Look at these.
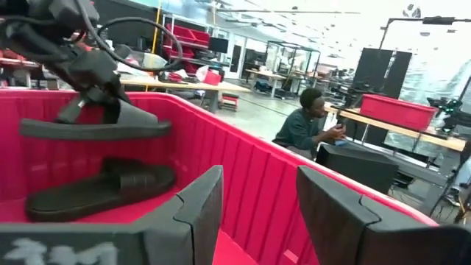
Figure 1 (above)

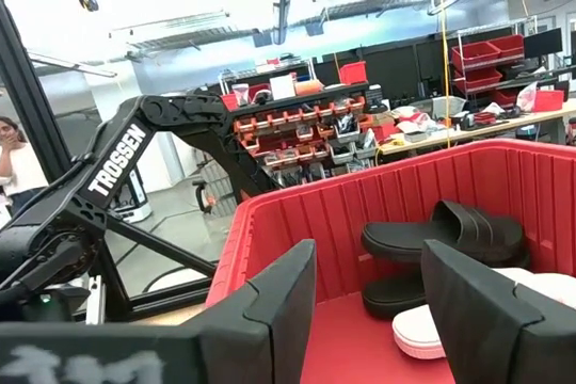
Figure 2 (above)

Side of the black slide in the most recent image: right.
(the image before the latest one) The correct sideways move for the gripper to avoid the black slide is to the right.
